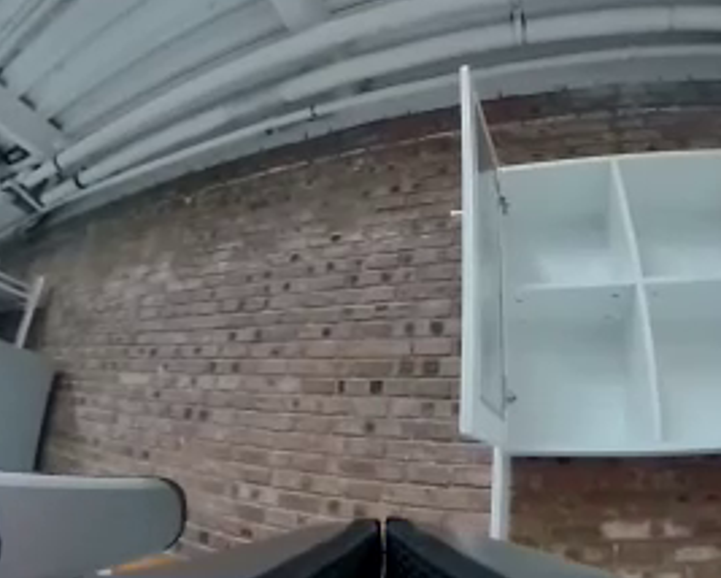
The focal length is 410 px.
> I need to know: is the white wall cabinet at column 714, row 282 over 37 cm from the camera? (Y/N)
Y
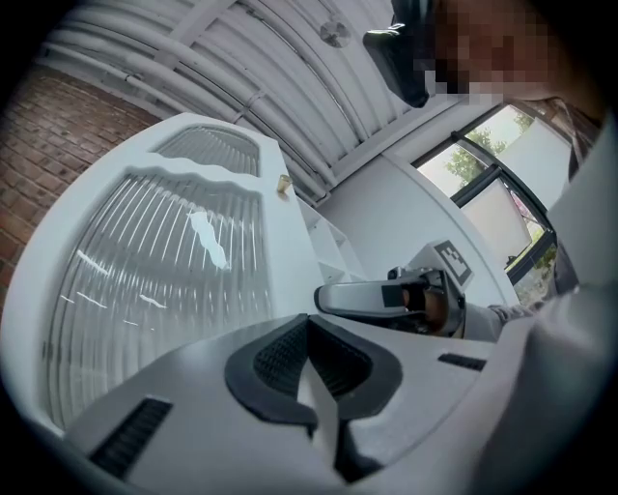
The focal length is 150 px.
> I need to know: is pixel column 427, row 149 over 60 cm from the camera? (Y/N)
Y
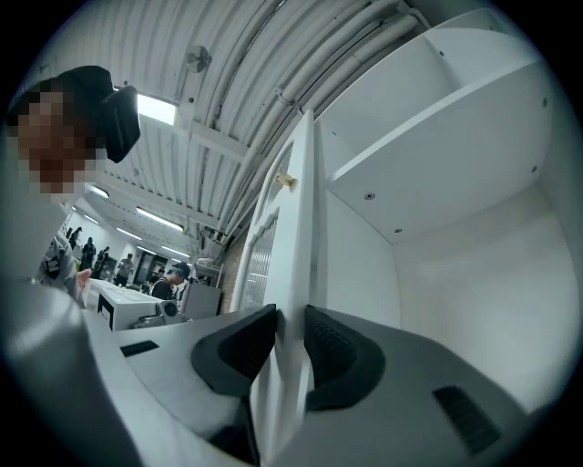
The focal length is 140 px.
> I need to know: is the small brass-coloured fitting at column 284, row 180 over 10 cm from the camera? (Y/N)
Y
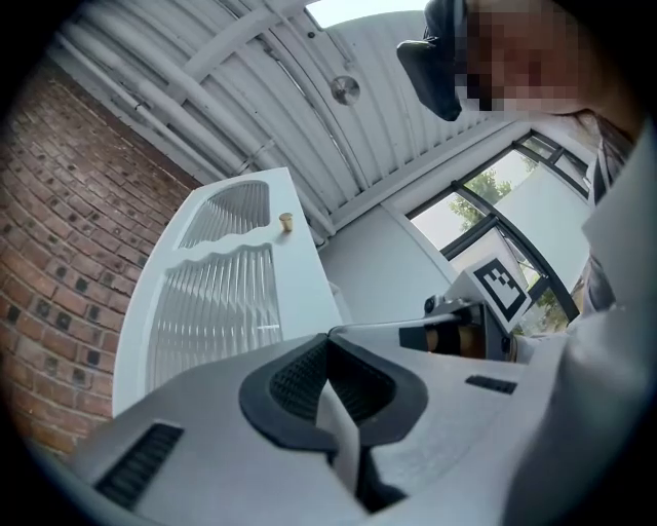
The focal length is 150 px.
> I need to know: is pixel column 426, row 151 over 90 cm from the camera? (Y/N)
Y
